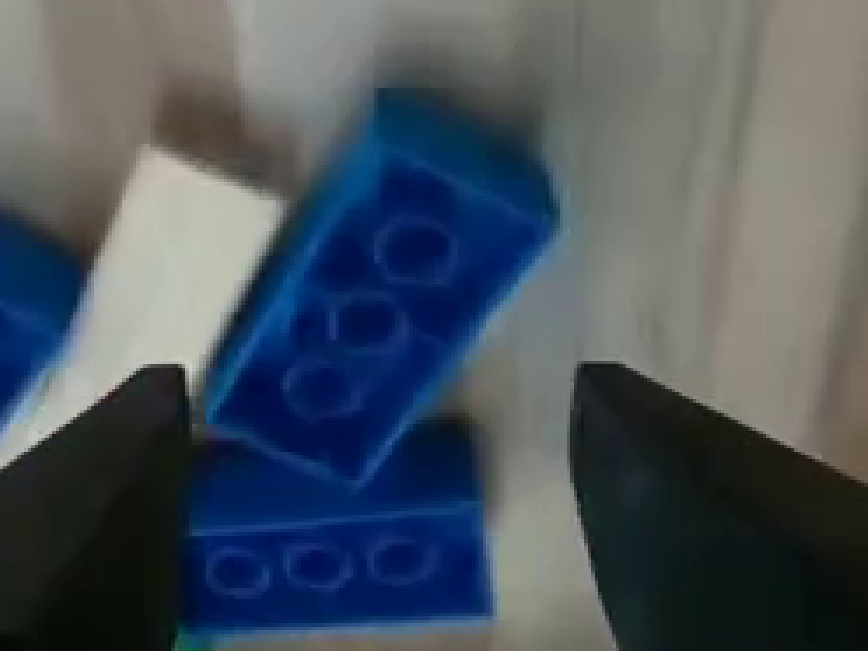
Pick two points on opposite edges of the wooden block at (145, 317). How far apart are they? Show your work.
True size ≈ 2.4 cm
Opposite edges: (89, 292), (213, 348)
Size in the image = sqrt((213 - 89)^2 + (348 - 292)^2) = 136 px
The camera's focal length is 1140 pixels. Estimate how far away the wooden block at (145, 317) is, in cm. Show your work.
Distance from the camera = focal length * true size / size in the image = 1140 * 2.4 / 136 = 20.1 cm
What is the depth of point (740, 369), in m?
0.216
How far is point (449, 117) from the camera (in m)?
0.188
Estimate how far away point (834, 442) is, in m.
0.224
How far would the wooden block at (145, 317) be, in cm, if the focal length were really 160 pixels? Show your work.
Distance from the camera = focal length * true size / size in the image = 160 * 2.4 / 136 = 2.8 cm
